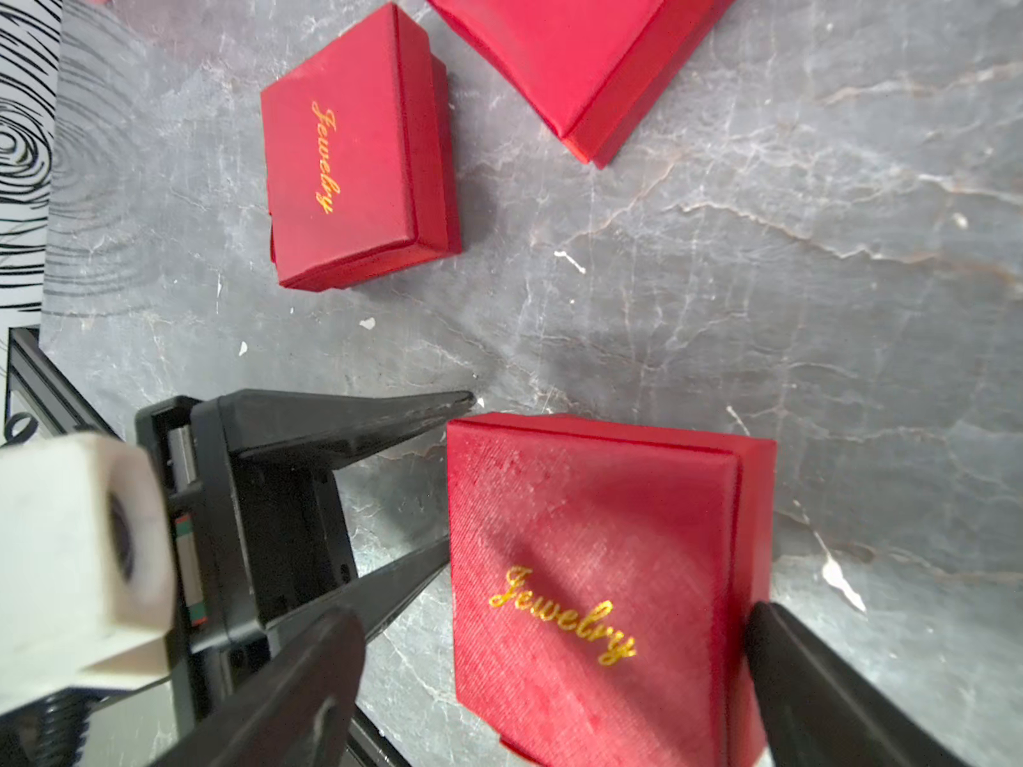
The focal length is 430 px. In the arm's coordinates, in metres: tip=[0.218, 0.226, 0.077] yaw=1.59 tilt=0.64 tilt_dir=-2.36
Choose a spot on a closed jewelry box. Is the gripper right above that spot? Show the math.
Closed jewelry box: at (590, 564)
Spot straight below the gripper: (576, 603)
Offset right in the picture: about 0.003 m
Offset up in the picture: about 0.010 m
Picture right, in the arm's axes = (cos(yaw), sin(yaw)) = (cos(1.59), sin(1.59)) = (-0.019, 1.000)
Picture up, in the arm's axes = (-sin(yaw), cos(yaw)) = (-1.000, -0.019)
Move = offset right * picture right + offset up * picture up = 0.003 * (-0.019, 1.000) + 0.010 * (-1.000, -0.019) = (-0.010, 0.003) m
New position = tip + move = (0.218, 0.226) + (-0.010, 0.003) = (0.208, 0.229) m
Distance to move = sqrt((-0.010)^2 + 0.003^2) = 0.010 m
Lined up (within 0.02 m)? 0.010 < 0.02, so yes
